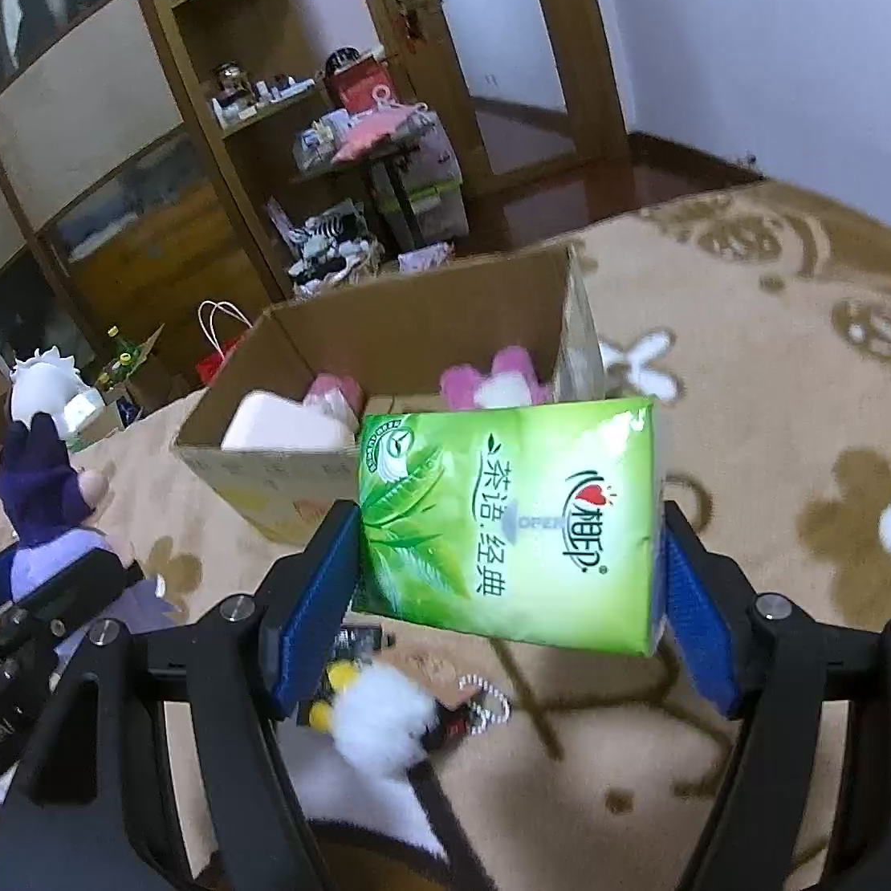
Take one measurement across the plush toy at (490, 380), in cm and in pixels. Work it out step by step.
Physical size ≈ 6.1 cm
Edges: (441, 388), (534, 373)
Size in pixels = √((534 - 441)² + (388 - 373)²) = 94 px
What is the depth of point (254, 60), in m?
1.141
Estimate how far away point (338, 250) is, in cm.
131.9
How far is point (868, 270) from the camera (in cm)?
36.2
